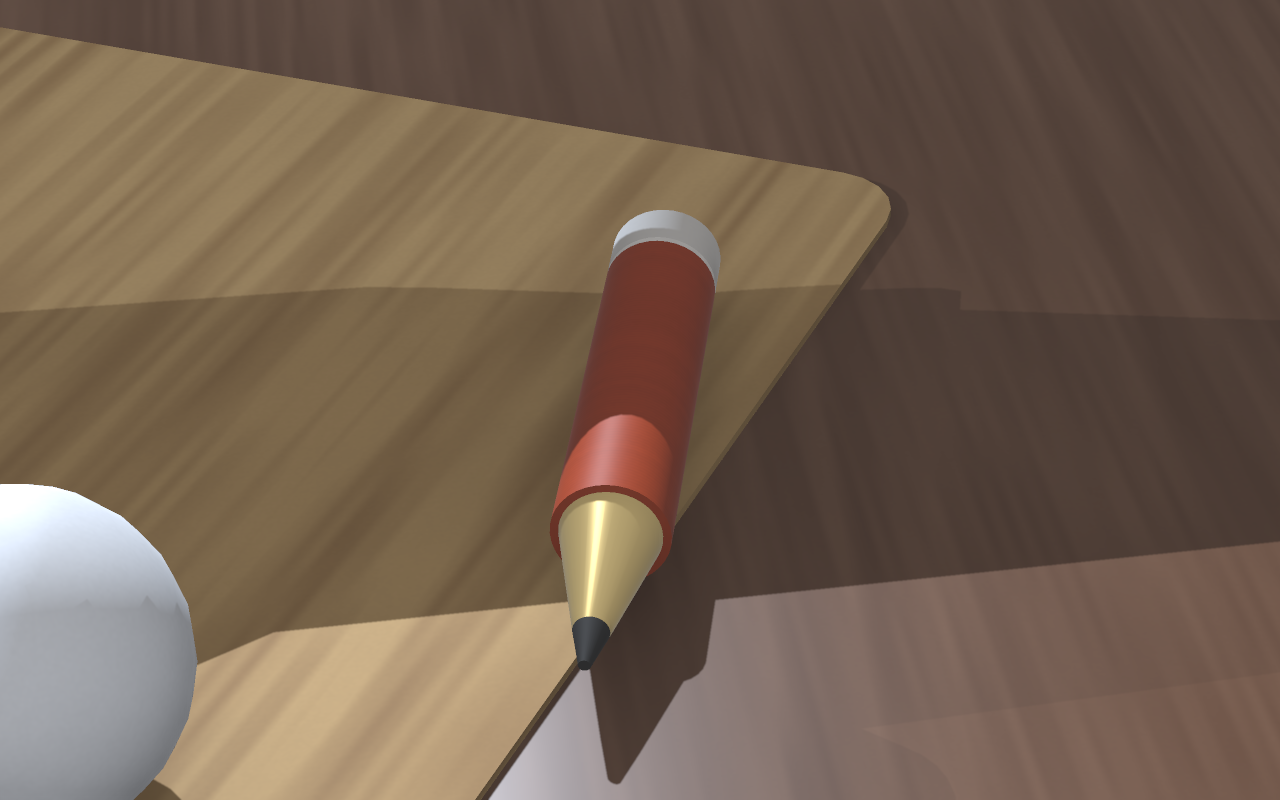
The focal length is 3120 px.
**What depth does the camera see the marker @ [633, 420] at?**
Roughly 0.414m.

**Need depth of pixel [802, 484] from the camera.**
Roughly 0.429m.

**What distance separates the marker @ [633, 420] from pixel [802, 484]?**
Roughly 0.029m.

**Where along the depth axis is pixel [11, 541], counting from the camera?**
Roughly 0.355m.

